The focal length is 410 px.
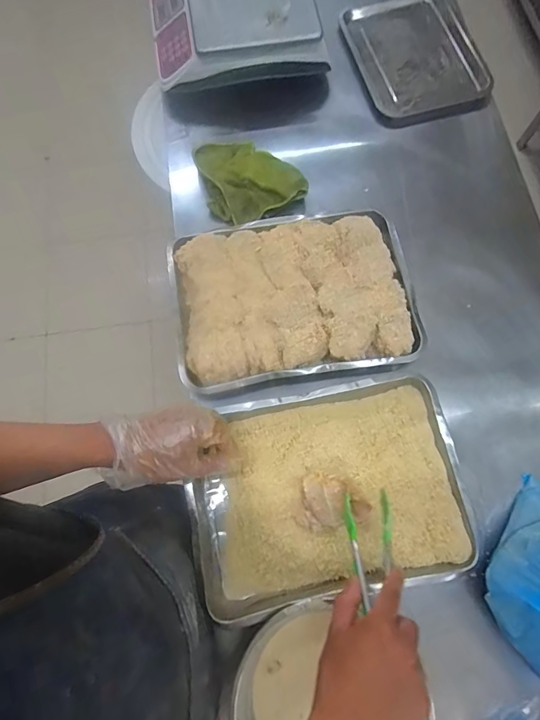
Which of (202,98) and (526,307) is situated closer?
(526,307)

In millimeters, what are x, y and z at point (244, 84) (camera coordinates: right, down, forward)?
(-50, -538, 803)

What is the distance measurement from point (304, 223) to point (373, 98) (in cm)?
38.0

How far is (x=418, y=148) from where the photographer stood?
2.669 feet

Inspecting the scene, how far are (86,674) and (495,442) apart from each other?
608 millimetres

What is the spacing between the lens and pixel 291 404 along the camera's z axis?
24.42 inches

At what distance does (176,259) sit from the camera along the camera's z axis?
0.68 m

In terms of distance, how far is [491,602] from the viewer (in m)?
0.54

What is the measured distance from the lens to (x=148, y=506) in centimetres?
55.0

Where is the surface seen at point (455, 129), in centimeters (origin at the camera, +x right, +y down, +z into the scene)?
(36.5, -45.4, 81.0)

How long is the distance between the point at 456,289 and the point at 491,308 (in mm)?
64

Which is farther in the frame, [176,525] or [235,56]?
[235,56]

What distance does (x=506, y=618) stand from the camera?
527 millimetres

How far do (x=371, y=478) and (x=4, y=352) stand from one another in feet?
4.99

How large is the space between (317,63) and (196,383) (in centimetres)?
66.9

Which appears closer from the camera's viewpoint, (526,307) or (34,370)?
(526,307)

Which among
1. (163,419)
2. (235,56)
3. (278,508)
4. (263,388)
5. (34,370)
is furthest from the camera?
(34,370)

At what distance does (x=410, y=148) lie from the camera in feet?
2.68

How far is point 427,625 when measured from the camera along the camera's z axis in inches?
23.19

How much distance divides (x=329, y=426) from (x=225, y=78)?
26.93 inches

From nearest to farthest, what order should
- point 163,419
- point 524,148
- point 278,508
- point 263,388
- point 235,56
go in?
point 163,419 < point 278,508 < point 263,388 < point 235,56 < point 524,148

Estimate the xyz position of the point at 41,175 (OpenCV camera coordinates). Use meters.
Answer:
(-0.916, -0.740, 1.650)

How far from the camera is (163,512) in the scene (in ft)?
1.81
